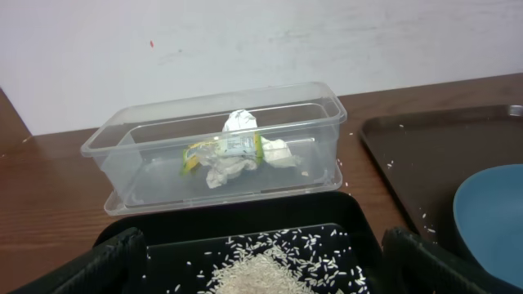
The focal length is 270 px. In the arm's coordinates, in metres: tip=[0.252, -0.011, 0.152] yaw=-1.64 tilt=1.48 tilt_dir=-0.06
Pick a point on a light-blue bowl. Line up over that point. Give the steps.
Light-blue bowl: at (489, 194)
Where the gripper would land: below the picture
Error right in the picture ≈ 0.222 m
Error up in the picture ≈ 0.143 m
Picture right, in the arm's axes = (cos(yaw), sin(yaw)) = (cos(-1.64), sin(-1.64)) = (-0.069, -0.998)
Picture up, in the arm's axes = (-sin(yaw), cos(yaw)) = (0.998, -0.069)
Move = error right * picture right + error up * picture up = 0.222 * (-0.069, -0.998) + 0.143 * (0.998, -0.069) = (0.127, -0.231) m
New position = tip + move = (0.252, -0.011) + (0.127, -0.231) = (0.379, -0.242) m
Length of the move = sqrt(0.127^2 + (-0.231)^2) = 0.264 m
Lined up before moving (within 0.02 m)? 0.264 >= 0.02, so no
